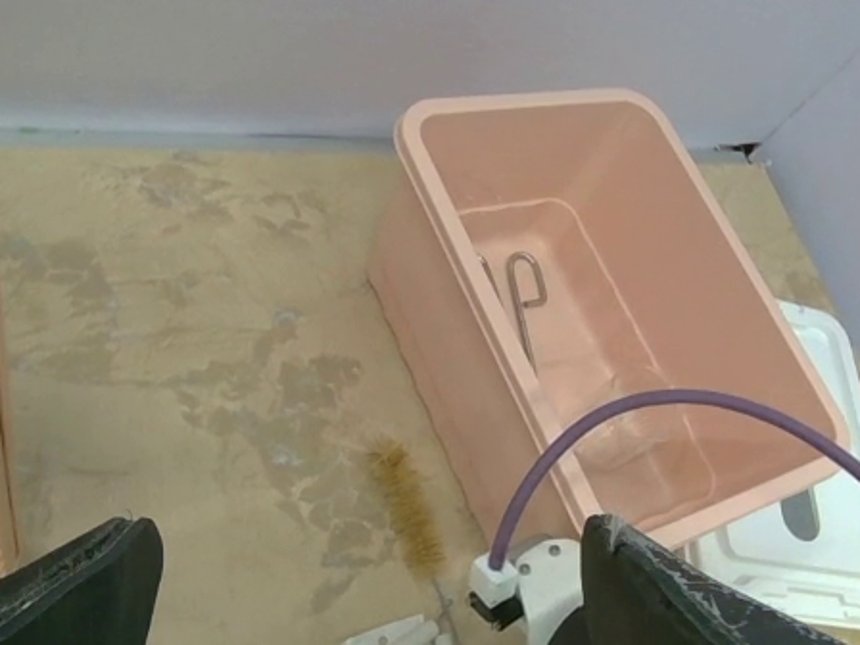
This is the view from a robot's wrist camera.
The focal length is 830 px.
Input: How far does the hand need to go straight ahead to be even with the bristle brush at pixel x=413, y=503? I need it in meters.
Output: 0.229m
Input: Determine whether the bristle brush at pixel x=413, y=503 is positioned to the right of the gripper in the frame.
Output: Yes
